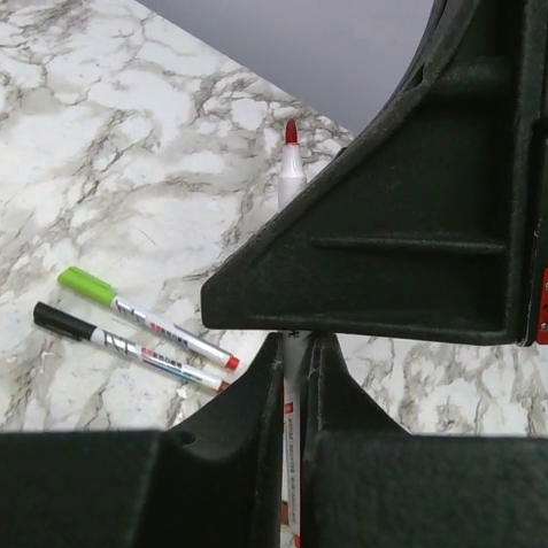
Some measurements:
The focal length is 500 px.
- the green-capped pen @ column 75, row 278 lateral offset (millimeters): left 168
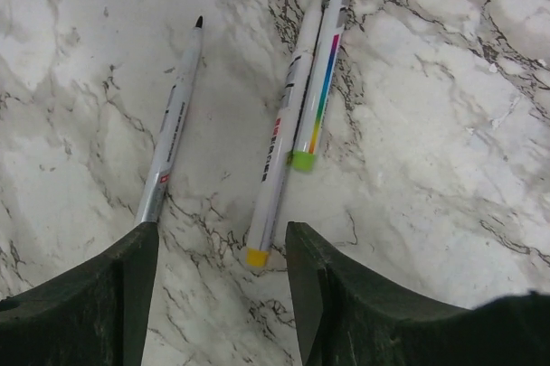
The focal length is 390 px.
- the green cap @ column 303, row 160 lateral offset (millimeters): right 35
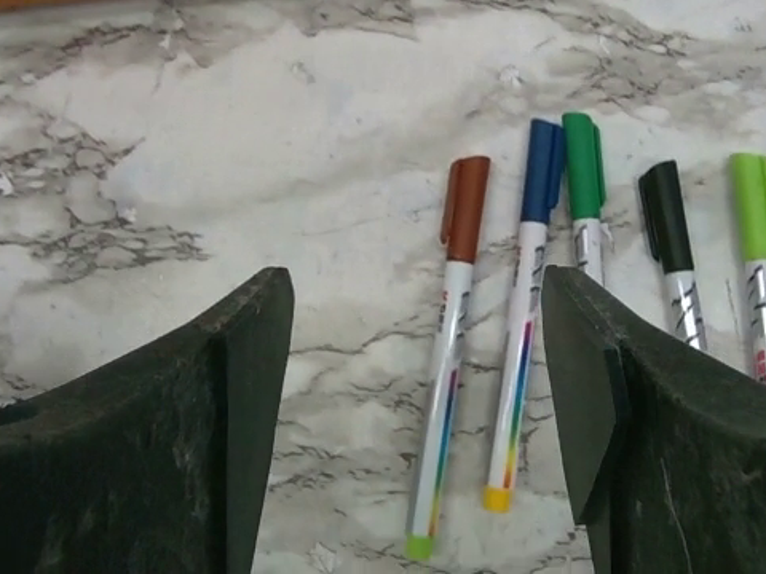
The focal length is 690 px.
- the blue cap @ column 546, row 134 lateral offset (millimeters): right 45
